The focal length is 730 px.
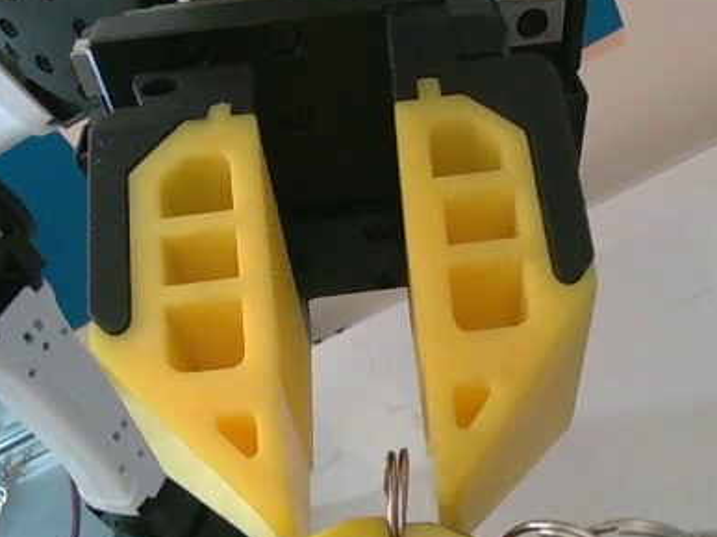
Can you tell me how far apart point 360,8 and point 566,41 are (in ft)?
0.16

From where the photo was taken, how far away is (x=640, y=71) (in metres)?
0.74

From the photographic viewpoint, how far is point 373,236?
0.513 feet

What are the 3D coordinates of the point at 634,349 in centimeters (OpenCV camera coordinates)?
(22.6, 6.6, 58.2)

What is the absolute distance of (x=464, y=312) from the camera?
107 millimetres

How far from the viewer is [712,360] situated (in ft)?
1.75

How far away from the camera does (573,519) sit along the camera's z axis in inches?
19.66

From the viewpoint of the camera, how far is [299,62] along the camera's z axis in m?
0.13

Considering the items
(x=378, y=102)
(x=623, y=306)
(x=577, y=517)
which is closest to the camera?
(x=378, y=102)

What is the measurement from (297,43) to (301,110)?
0.043 ft

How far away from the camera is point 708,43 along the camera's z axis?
0.72 metres

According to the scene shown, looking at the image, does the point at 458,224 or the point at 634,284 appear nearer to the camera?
the point at 458,224

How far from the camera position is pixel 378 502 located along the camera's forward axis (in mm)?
607

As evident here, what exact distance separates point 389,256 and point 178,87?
0.06 metres

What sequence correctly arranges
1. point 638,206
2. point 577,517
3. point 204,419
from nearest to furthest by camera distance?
point 204,419
point 577,517
point 638,206

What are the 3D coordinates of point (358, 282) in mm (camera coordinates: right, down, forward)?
(0, 3, 163)

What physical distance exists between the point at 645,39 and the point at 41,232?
0.66 metres

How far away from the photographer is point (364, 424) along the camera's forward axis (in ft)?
2.26

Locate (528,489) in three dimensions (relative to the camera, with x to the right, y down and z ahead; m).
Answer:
(0.129, 0.167, 0.537)

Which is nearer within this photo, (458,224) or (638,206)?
(458,224)

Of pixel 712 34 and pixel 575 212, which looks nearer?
pixel 575 212

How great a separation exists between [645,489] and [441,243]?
0.45 metres
